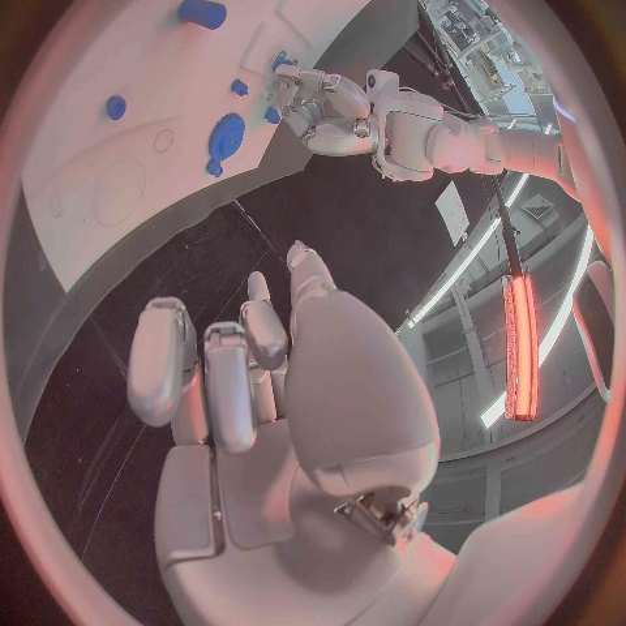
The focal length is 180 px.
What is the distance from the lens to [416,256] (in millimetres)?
1008

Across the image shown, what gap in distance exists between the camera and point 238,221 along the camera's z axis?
0.871m

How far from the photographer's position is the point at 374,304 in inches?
44.62

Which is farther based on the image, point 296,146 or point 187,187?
point 296,146

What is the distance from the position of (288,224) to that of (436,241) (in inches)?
38.31

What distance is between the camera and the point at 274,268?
1009 millimetres

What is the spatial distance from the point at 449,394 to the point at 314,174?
9.935ft

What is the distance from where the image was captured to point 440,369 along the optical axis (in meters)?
2.370

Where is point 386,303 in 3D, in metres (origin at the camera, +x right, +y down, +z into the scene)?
(0.547, -0.053, 1.138)

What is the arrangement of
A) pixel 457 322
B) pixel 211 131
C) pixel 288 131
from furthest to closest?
pixel 457 322
pixel 288 131
pixel 211 131

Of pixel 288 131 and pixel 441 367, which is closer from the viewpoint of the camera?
pixel 288 131

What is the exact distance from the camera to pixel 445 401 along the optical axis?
6.998 feet

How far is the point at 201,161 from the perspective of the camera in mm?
189

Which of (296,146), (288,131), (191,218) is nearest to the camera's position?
(191,218)

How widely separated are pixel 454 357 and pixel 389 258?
2337 mm

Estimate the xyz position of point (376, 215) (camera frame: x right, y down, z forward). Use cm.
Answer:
(41.0, -46.2, 93.9)

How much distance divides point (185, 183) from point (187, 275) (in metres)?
0.608

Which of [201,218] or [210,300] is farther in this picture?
[210,300]

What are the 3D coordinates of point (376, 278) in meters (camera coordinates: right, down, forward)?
(0.446, -0.178, 1.078)

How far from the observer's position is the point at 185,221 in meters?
0.258

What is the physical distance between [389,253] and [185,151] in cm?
110.1

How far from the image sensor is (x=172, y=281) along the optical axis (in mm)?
619

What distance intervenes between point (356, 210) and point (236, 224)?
681 millimetres
